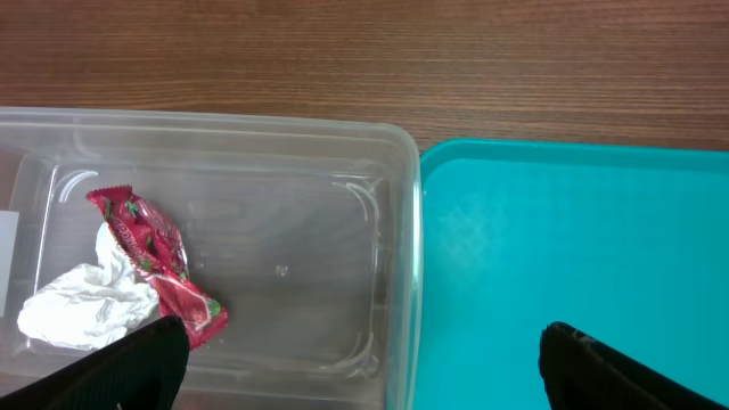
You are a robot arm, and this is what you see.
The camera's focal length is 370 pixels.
Question: Give me the fingertip distance to the red wrapper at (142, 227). [cm] Format: JSON
Answer: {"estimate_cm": 24.0}

Question: Would lining up on the white tissue mean heading right? Format: JSON
Answer: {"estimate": false}

